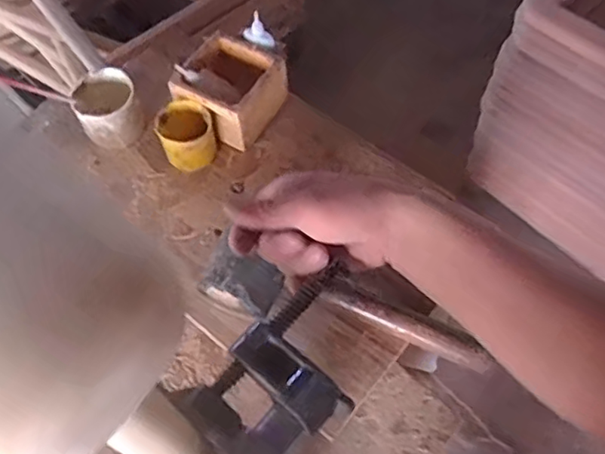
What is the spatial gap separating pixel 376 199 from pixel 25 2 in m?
1.525

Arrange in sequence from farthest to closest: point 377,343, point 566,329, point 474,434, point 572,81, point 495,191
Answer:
point 495,191 → point 474,434 → point 572,81 → point 377,343 → point 566,329

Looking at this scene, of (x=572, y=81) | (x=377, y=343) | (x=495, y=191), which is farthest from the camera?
(x=495, y=191)

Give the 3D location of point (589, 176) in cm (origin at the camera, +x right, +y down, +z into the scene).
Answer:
(60.8, -10.6, 125.7)

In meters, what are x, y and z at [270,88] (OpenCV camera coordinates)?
(-0.044, -0.189, 0.811)

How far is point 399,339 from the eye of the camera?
697mm

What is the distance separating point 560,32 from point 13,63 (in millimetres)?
1423

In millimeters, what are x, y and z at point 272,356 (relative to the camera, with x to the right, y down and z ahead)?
(-20, 88, 402)

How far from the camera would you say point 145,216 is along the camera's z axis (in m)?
0.797

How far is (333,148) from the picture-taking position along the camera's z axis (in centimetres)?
83.1

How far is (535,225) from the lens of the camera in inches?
58.60

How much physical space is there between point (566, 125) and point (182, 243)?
852 millimetres

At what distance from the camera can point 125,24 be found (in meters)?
1.928

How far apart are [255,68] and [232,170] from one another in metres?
0.154

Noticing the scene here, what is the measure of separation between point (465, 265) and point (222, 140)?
20.20 inches

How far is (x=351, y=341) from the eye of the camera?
0.709 metres

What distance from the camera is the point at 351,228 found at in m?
0.422

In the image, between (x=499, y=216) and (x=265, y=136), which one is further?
(x=499, y=216)

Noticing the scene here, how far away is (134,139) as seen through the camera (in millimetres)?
839

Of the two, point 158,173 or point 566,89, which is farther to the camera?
point 566,89

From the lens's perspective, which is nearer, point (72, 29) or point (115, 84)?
point (115, 84)

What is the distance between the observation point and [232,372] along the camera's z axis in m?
0.408

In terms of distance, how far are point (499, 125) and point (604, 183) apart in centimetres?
26.3
